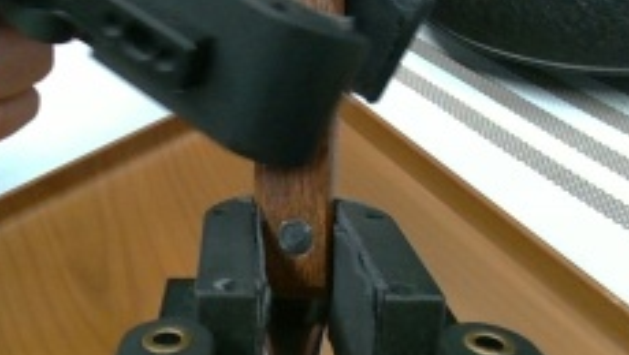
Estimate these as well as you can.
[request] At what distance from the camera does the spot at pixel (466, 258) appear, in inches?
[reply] 9.1
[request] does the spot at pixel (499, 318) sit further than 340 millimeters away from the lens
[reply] no
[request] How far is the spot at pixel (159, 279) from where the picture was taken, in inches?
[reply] 9.2
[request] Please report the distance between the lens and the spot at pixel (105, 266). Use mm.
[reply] 240
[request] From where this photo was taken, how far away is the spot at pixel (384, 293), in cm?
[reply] 7.1
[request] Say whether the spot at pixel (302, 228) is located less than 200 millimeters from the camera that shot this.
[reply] yes
